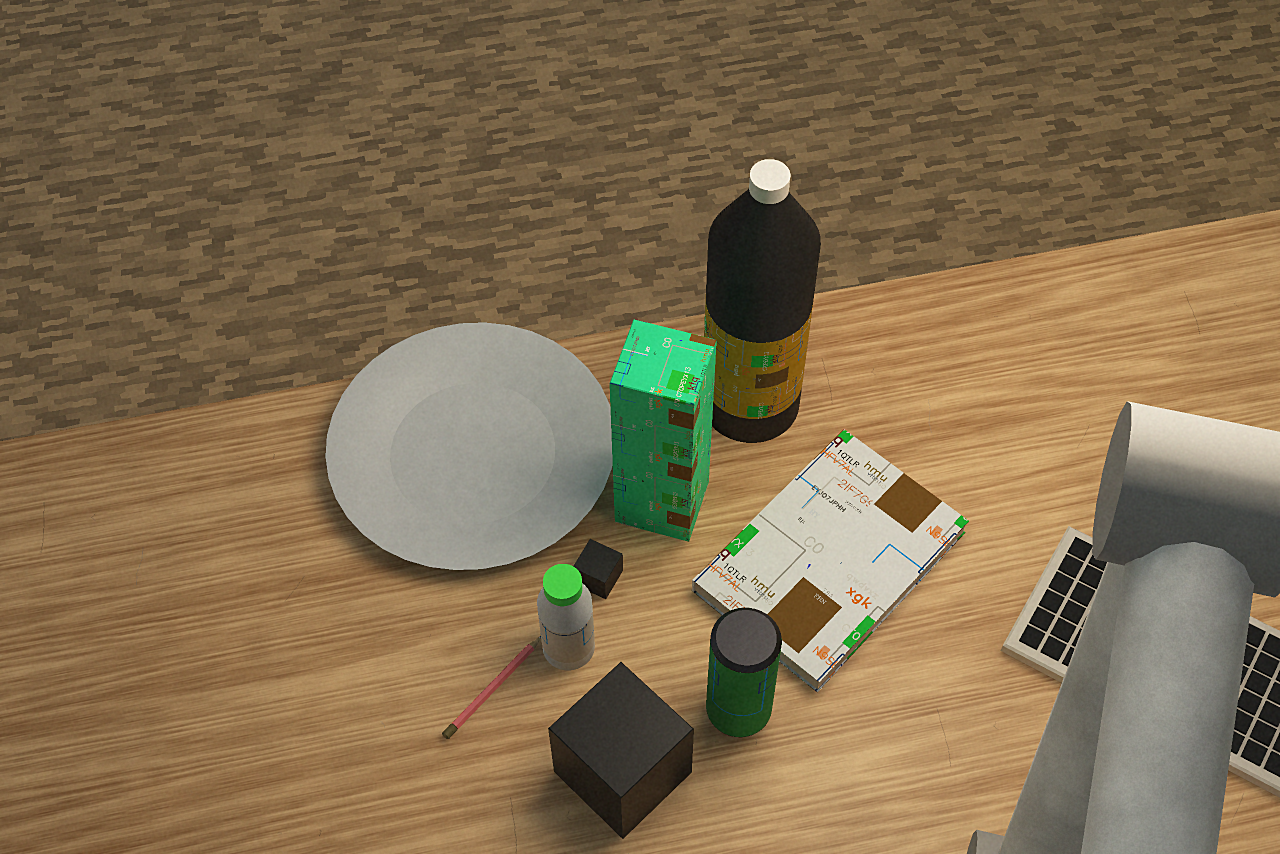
distance camera the can at x=742, y=671
[metres] A rough figure will do.
1.3 m
How far is the bottle at x=760, y=305 from me, looking through this camera (metres)? A rough figure will do.
1.4 m
Can you tell how far the pencil at x=490, y=689 is from the camera (metres)? A rough figure will do.
1.4 m
How far would I have to move to get from the box at x=662, y=428 to the can at x=742, y=671 in a straight line (metres)? A rough figure will do.
0.2 m
Where along the depth axis is the box at x=662, y=428, counting from the camera (metres)? A rough figure will do.
1.3 m
distance camera the surface at x=1069, y=578
[metres] A rough figure will do.
1.4 m
